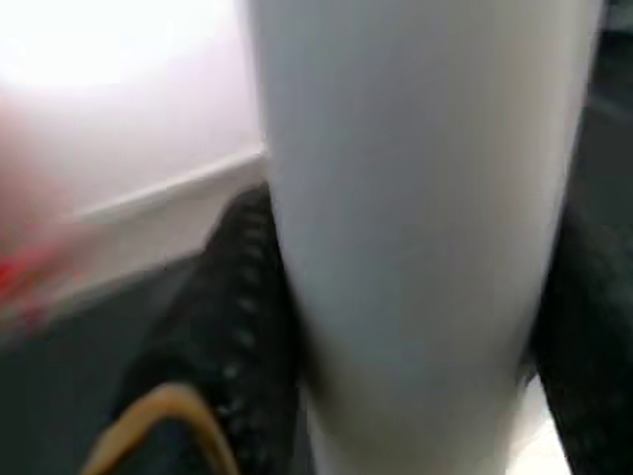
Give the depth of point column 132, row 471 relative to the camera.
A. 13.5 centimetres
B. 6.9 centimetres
B
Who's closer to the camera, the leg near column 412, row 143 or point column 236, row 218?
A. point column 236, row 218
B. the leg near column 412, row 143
B
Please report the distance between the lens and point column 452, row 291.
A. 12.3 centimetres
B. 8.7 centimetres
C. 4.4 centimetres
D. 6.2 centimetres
D
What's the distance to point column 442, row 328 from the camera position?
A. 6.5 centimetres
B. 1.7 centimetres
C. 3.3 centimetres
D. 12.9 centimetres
A
